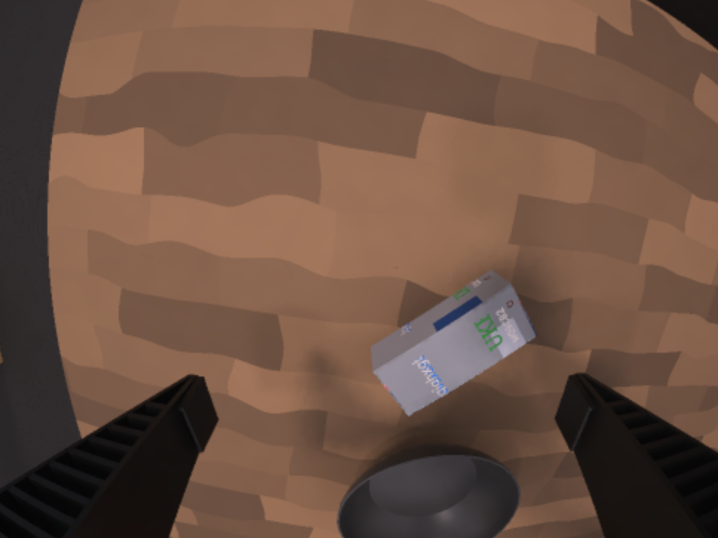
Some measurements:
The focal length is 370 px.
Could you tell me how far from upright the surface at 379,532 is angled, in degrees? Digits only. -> 35
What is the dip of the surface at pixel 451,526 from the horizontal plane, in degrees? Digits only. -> 53
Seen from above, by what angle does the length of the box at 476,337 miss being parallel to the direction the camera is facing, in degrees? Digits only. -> 56
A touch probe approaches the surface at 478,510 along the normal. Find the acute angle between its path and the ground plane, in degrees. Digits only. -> 37
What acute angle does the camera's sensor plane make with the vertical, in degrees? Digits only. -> 77
